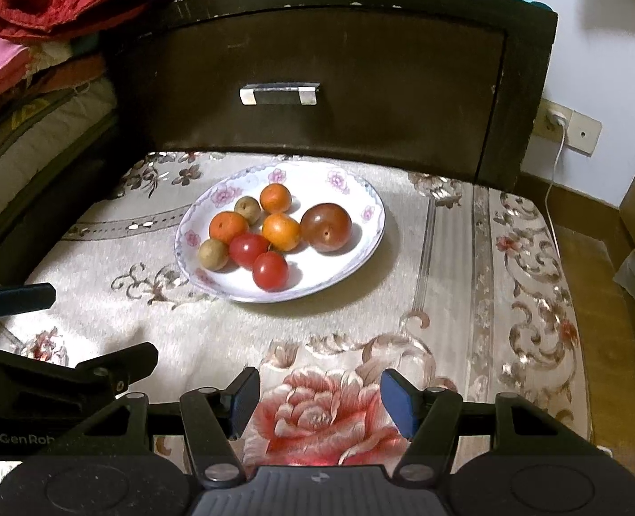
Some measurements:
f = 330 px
The depth of the point at (266, 224) is 0.273 m.
The camera is separated from the point at (46, 255) by 0.320 m.
The 3D distance between the point at (581, 312) and the point at (72, 166) comes to 0.936 m.
